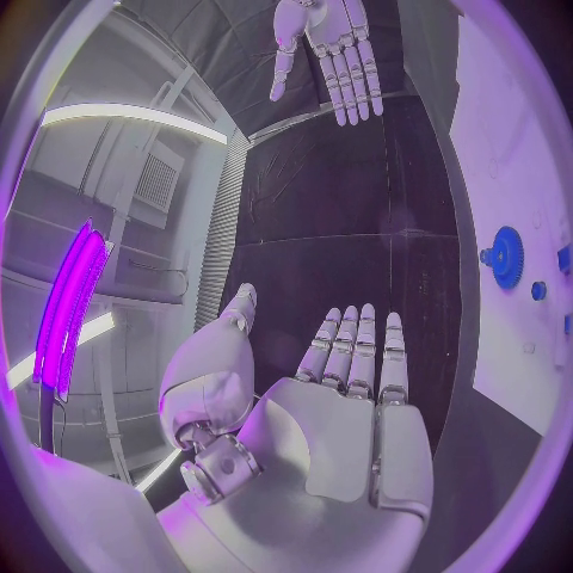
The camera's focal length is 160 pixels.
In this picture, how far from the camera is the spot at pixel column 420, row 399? About 0.48 m
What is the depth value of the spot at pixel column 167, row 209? About 1.46 m
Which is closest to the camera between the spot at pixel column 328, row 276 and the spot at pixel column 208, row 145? The spot at pixel column 328, row 276
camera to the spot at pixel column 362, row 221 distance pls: About 0.69 m
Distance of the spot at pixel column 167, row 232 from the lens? About 1.52 m
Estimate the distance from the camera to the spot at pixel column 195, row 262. About 1.35 m
